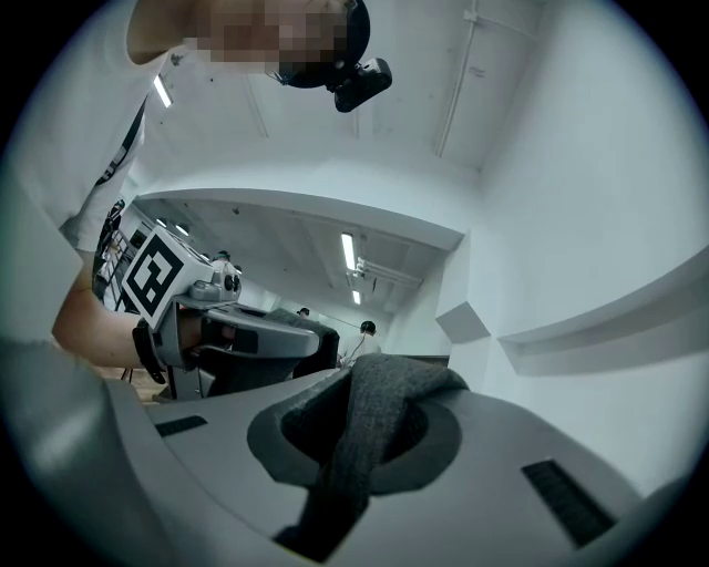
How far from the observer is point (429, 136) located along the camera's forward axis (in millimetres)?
1520

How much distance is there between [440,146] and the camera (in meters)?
1.409

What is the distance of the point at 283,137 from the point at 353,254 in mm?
2567

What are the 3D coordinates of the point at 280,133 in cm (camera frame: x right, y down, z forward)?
(-123.1, -249.8, 210.3)

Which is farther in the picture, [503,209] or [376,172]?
[376,172]

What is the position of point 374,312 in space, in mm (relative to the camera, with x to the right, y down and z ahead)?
(691, 1026, 5508)

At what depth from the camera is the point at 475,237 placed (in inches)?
36.27

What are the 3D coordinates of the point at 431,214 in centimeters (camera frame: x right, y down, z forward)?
(59.4, -52.6, 116.7)

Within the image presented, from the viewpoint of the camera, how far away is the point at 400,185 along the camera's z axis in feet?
4.337

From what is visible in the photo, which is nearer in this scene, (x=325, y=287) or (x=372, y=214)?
(x=372, y=214)

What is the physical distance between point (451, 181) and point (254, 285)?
6.742 m

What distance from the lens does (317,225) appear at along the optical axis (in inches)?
138.26

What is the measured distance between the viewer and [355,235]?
330.8cm

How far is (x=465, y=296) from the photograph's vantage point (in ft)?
2.560

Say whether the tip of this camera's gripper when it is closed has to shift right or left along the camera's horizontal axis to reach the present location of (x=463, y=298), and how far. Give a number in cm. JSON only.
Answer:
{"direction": "right", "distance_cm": 59.1}

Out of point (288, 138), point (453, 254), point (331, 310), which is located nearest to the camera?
point (453, 254)

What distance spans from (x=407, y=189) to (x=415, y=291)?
9.331 ft

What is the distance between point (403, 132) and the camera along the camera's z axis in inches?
63.11

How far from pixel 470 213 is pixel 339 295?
4862 millimetres

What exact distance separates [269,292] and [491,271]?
6410mm

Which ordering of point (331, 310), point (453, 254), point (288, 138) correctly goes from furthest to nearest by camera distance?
point (331, 310)
point (288, 138)
point (453, 254)

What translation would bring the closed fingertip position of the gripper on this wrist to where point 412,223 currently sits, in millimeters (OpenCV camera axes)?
(456, -510, 1101)

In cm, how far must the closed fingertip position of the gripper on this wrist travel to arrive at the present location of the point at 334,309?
552.6

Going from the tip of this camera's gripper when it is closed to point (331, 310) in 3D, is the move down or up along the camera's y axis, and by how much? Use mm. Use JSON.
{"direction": "down", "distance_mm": 897}

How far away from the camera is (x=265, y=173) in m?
1.582

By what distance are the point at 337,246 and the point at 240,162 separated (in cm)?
258.5

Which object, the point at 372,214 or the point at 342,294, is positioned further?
the point at 342,294
